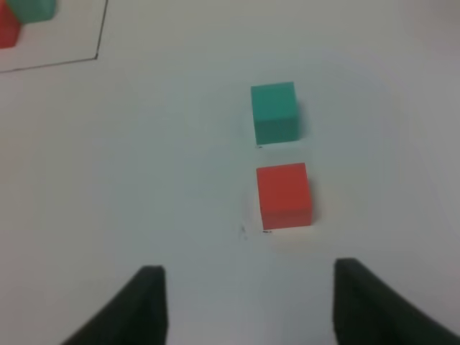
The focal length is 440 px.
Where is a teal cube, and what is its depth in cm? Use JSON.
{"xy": [274, 112], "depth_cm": 38.1}
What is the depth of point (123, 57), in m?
0.494
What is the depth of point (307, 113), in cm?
42.7
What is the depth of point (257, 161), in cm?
40.4
